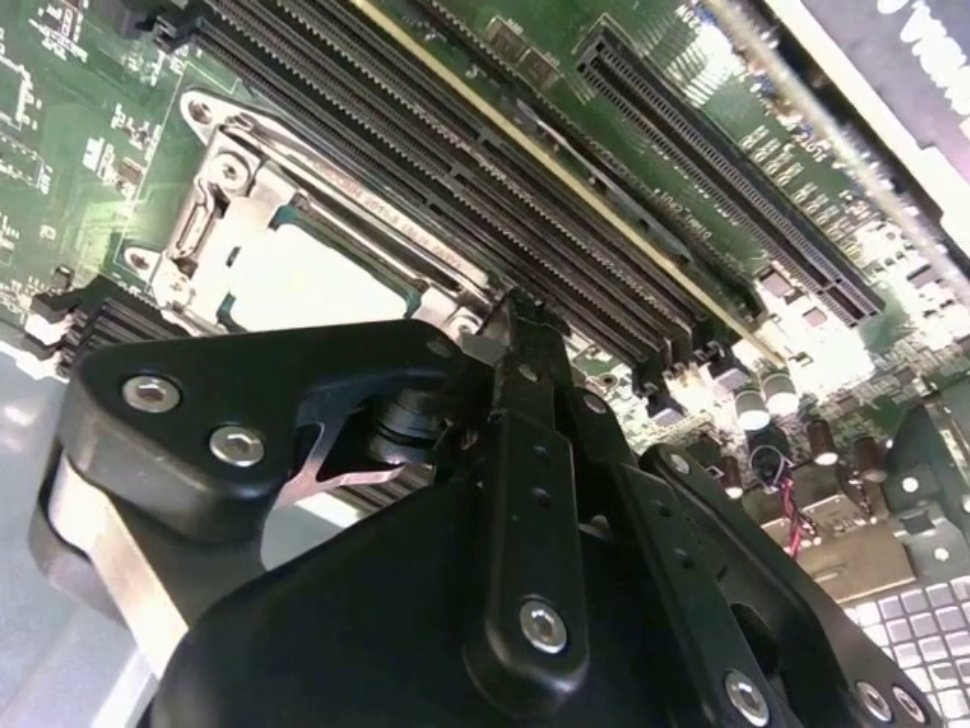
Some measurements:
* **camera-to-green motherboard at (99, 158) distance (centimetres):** 15.2
